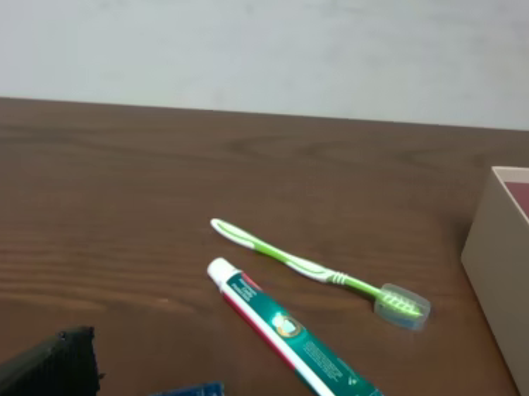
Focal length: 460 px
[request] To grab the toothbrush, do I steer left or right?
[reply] Right
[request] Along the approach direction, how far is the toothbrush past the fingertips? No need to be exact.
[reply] 7 inches
